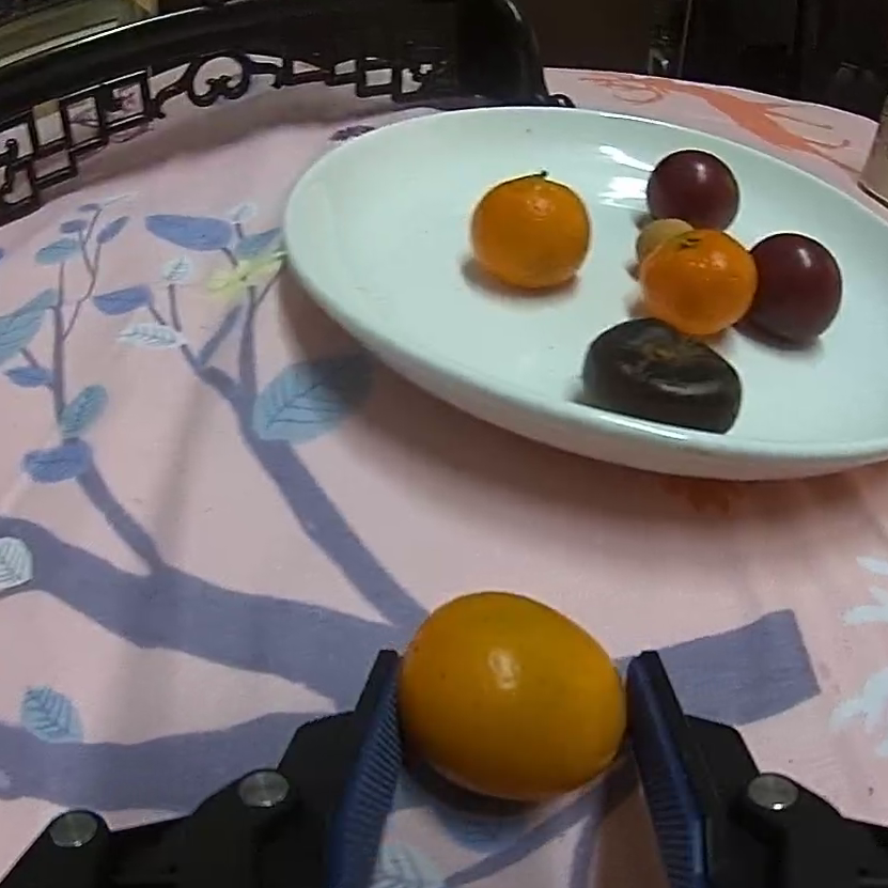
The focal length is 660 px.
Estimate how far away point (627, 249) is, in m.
0.252
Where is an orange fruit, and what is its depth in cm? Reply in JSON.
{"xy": [512, 705], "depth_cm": 9.7}
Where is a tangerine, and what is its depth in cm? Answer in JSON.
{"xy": [529, 228], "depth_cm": 19.8}
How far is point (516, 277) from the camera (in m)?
0.209
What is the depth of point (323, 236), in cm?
19.7
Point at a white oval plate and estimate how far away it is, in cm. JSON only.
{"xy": [375, 222], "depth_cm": 23.0}
